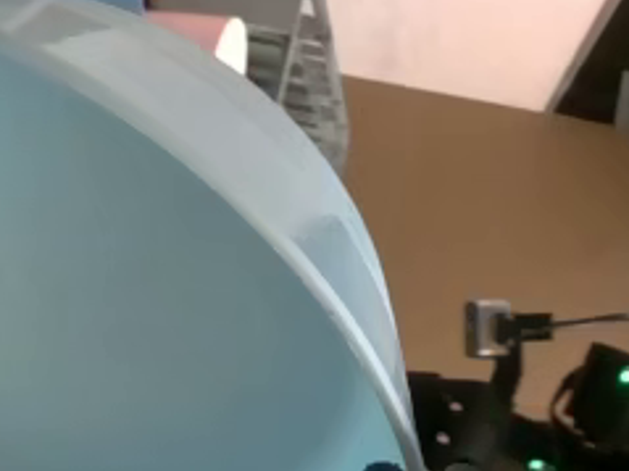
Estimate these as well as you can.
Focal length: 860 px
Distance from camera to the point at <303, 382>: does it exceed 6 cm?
Yep.
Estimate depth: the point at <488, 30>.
Approximately 98.4 cm.
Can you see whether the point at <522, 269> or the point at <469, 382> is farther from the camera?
The point at <522, 269>.
